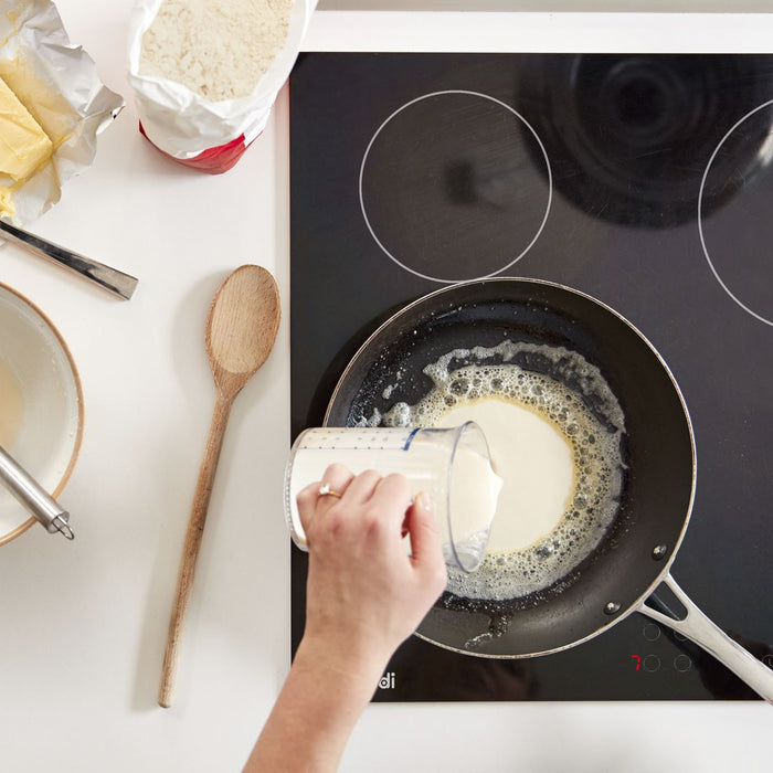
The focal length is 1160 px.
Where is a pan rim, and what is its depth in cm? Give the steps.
Pixel: (687, 422)
Edge pixels: (462, 283), (637, 611)
Size in pixels = sqrt((637 - 462)**2 + (611 - 283)**2) = 372 px
Physical size ~ 27.6 cm
Distance = focal length * physical size / size in pixels = 1160 * 27.6 / 372 = 86.1 cm
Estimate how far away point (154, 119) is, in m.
0.835
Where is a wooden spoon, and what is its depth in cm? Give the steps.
Pixel: (231, 371)
Edge pixels: (161, 702), (254, 268)
Size in pixels = sqrt((254 - 161)**2 + (702 - 268)**2) = 444 px
Physical size ~ 34.3 cm
Distance = focal length * physical size / size in pixels = 1160 * 34.3 / 444 = 89.6 cm
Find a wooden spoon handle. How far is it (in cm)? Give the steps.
Pixel: (193, 548)
Edge pixels: (160, 705), (222, 398)
Size in pixels = sqrt((222 - 160)**2 + (705 - 398)**2) = 313 px
Physical size ~ 23.8 cm
Distance = focal length * physical size / size in pixels = 1160 * 23.8 / 313 = 88.2 cm
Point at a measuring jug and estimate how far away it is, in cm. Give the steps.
Pixel: (424, 470)
Edge pixels: (292, 448), (495, 497)
Size in pixels = sqrt((495 - 292)**2 + (497 - 448)**2) = 209 px
Physical size ~ 14.1 cm
Distance = focal length * physical size / size in pixels = 1160 * 14.1 / 209 = 78.3 cm
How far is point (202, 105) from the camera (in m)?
0.813
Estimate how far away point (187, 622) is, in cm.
89.3
